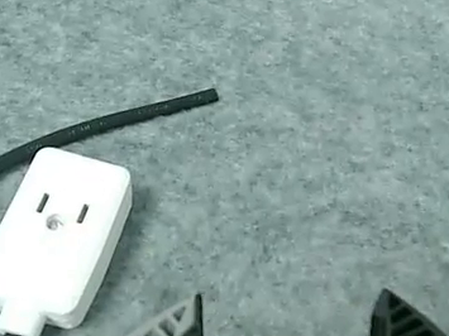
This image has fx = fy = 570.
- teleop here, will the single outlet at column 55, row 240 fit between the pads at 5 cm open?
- Yes
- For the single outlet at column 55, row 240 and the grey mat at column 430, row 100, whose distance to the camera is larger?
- That's the grey mat.
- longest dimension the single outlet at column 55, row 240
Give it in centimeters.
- I make the single outlet at column 55, row 240 about 4.7 cm.
